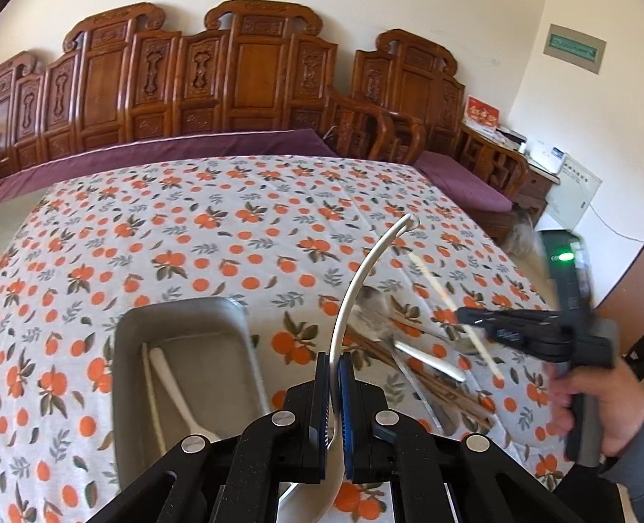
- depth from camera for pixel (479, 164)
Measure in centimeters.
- 134.0 cm, roughly.
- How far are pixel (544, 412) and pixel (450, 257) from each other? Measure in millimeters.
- I get 308 mm.
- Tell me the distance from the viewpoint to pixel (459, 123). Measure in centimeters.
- About 146.0 cm from the camera.
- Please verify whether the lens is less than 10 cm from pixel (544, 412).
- No
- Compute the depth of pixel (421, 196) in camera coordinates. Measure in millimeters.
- It's roughly 660 mm from the lens.
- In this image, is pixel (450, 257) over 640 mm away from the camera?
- No
